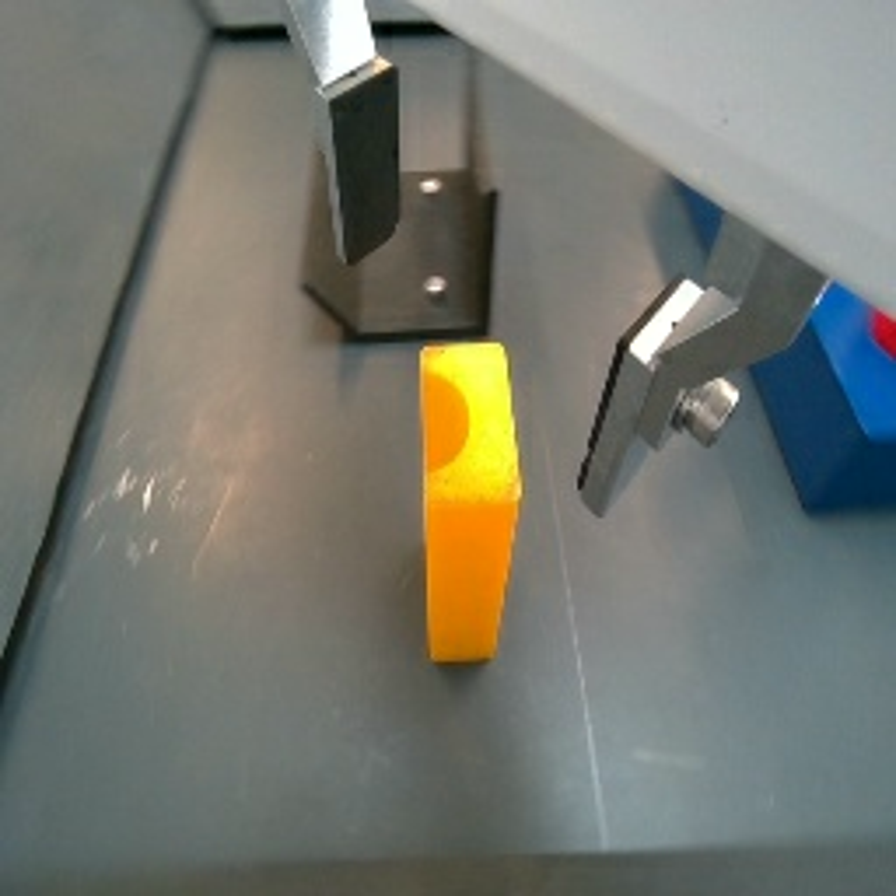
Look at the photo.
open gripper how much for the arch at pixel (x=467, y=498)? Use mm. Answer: ~28 millimeters
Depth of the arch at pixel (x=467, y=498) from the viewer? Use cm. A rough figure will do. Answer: ~16 centimeters
